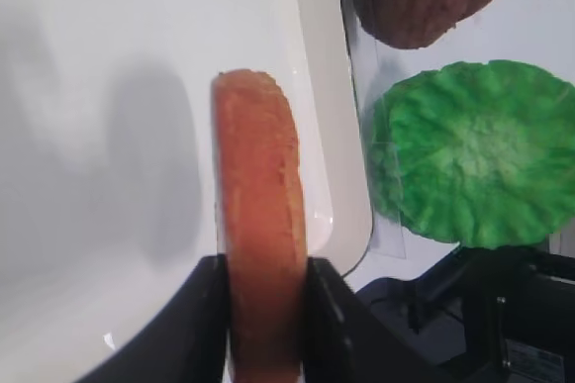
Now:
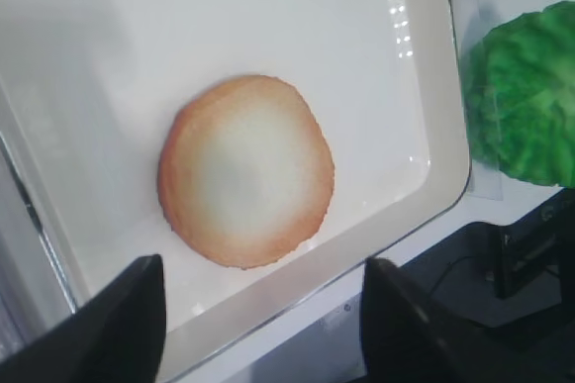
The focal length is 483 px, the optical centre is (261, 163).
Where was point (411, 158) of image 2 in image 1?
[315, 215]
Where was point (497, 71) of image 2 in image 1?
[399, 127]
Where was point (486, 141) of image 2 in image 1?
[389, 197]
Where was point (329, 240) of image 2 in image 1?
hidden
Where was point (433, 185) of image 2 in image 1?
[337, 244]
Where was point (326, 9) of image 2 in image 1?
[219, 57]
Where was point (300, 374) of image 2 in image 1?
out of view
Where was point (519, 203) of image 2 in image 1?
[423, 257]
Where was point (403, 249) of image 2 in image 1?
hidden
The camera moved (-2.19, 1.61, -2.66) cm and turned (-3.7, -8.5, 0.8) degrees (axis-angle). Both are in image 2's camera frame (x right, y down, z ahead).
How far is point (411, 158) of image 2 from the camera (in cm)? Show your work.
Match in image 1: (315, 215)
Lens distortion: small
Corrected for the turn = (315, 215) rotated by (3.7, 8.5, -0.8) degrees = (389, 183)
Disparity in y = 183 - 158 = 25 px
Pixels from centre = 183 - 163 = 20 px
Depth = (focal length × move down - pixels from centre × move ahead) / disparity = (483 × 1.61 - 20 × (-2.66)) / 25 = (777.63 - (-53.2)) / 25 = 830.83 / 25 = 33.2 cm
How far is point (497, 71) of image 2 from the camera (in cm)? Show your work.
Match in image 1: (399, 127)
Lens distortion: small
Corrected for the turn = (399, 127) rotated by (3.7, 8.5, -0.8) degrees = (481, 90)
Disparity in y = 90 - 71 = 19 px
Pixels from centre = 90 - 163 = -73 px
Depth = (focal length × move down - pixels from centre × move ahead) / disparity = (483 × 1.61 - (-73) × (-2.66)) / 19 = (777.63 - 194.18) / 19 = 583.45 / 19 = 30.7 cm
